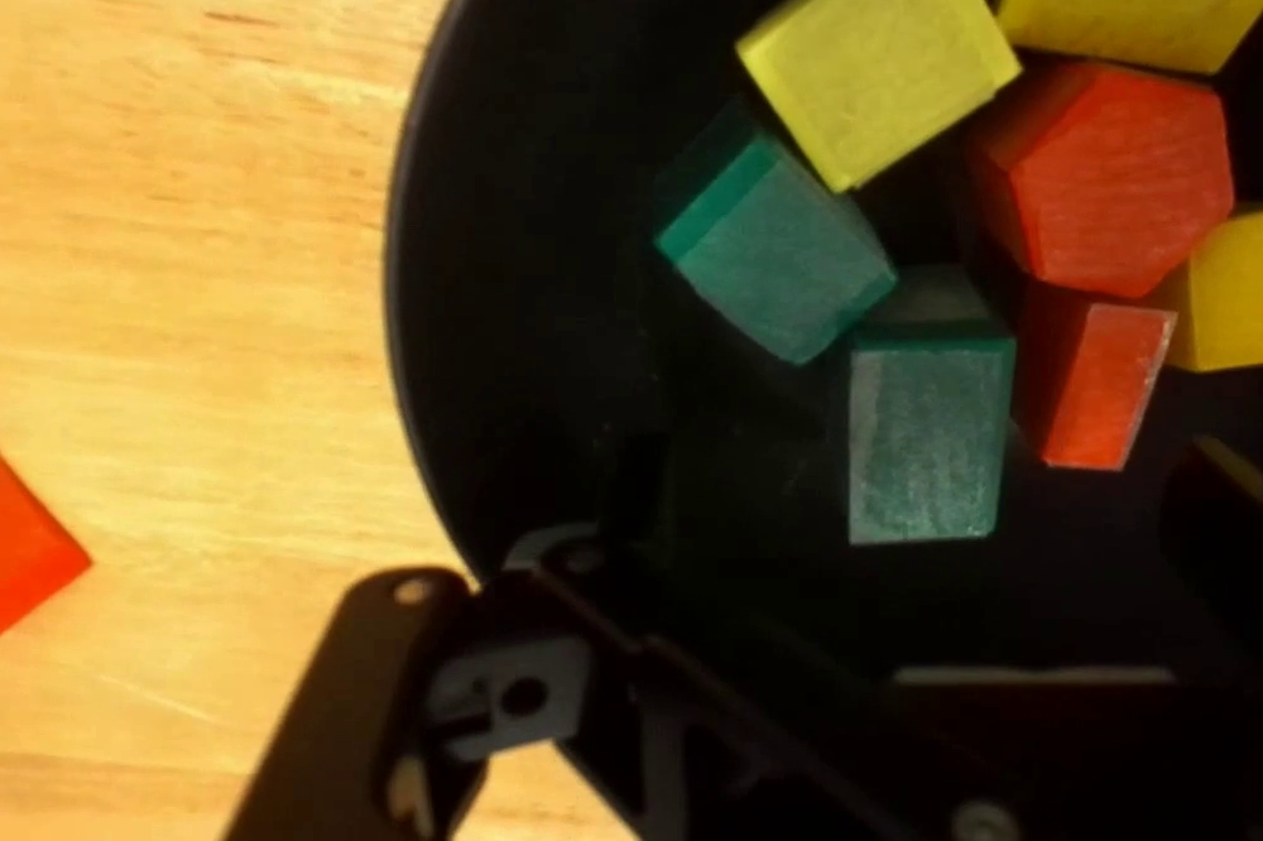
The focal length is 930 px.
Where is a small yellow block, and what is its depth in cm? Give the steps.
Position in the image: (1248, 287)
Opposite edges: (1227, 220), (1245, 367)
Apparent span = sqrt((1245 - 1227)^2 + (367 - 220)^2) = 148 px
True span: about 2.6 cm
Distance from the camera = focal length * true span / apparent span = 930 * 2.6 / 148 = 16.3 cm
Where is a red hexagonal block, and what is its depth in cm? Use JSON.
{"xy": [1118, 177], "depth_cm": 14.6}
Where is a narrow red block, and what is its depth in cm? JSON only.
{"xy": [1104, 388], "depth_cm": 16.0}
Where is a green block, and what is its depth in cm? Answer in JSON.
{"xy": [928, 442], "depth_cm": 15.6}
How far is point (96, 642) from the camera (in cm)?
22.3
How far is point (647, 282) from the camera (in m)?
0.175
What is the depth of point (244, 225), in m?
0.178
